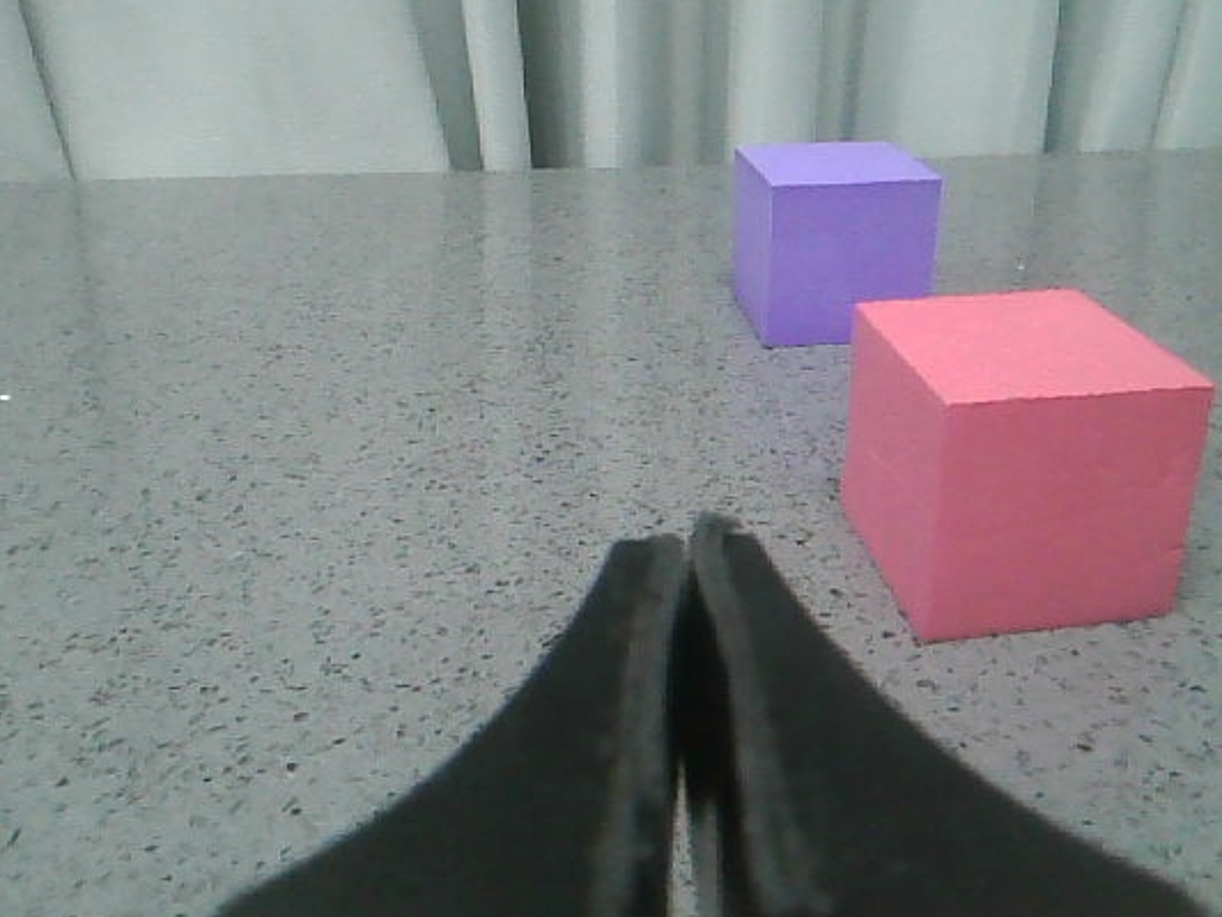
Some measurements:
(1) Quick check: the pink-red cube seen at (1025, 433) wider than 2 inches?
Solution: yes
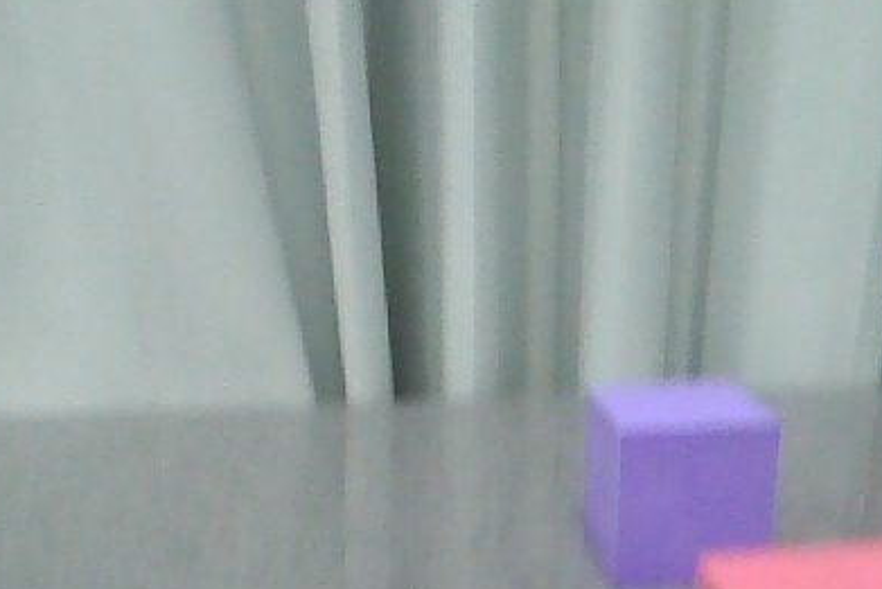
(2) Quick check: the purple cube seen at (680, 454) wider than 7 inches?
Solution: no
